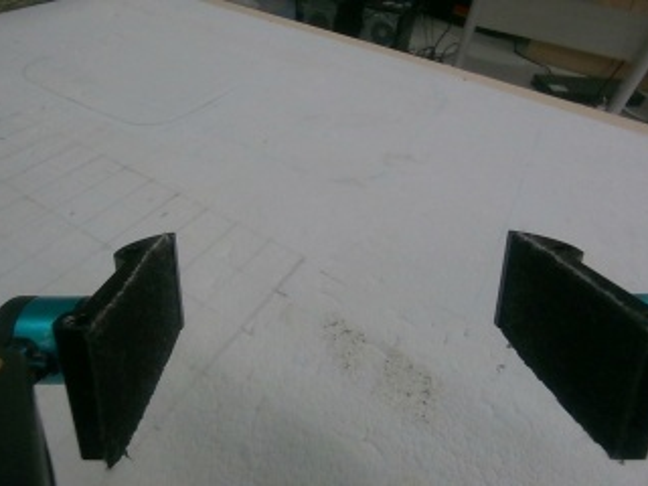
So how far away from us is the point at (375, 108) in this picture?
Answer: I'd say 13 in.
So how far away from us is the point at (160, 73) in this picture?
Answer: I'd say 13 in.
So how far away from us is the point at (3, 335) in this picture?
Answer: I'd say 3 in.
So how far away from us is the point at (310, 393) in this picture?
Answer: I'd say 6 in.
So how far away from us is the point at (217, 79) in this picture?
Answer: I'd say 13 in.
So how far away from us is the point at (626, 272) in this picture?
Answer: I'd say 9 in.
